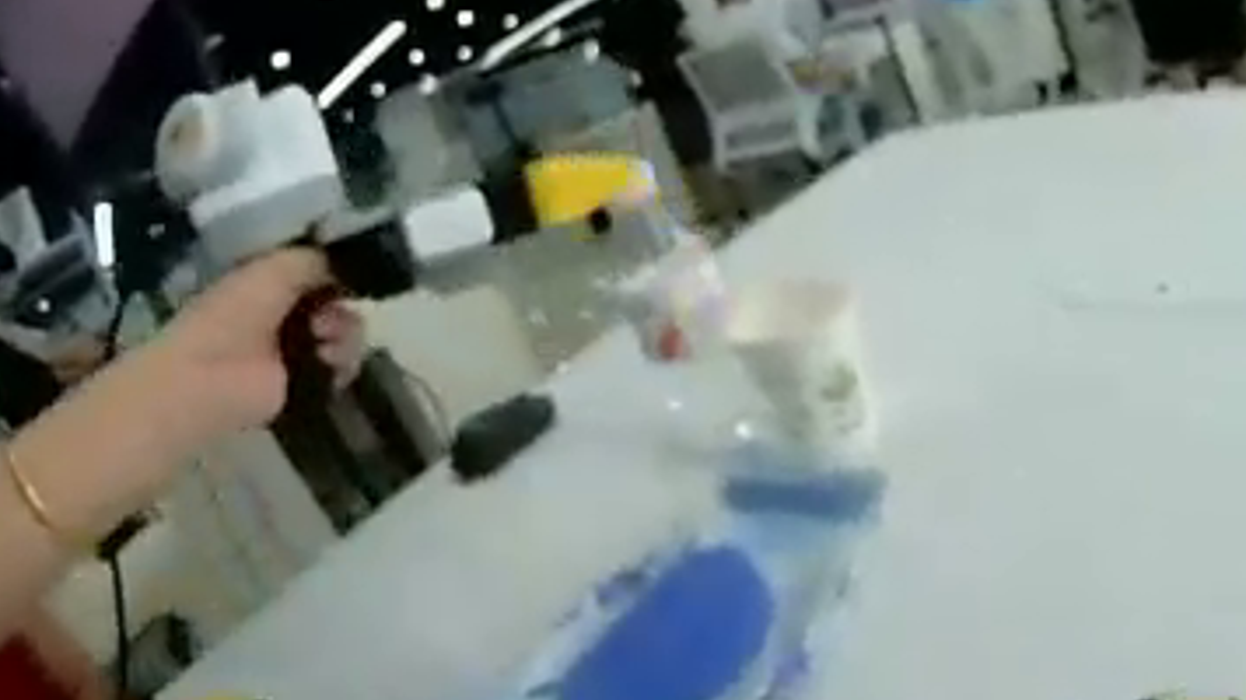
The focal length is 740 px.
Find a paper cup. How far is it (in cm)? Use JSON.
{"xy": [796, 330], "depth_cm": 37.7}
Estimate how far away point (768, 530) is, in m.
0.342
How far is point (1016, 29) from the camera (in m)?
2.537
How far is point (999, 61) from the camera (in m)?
2.643
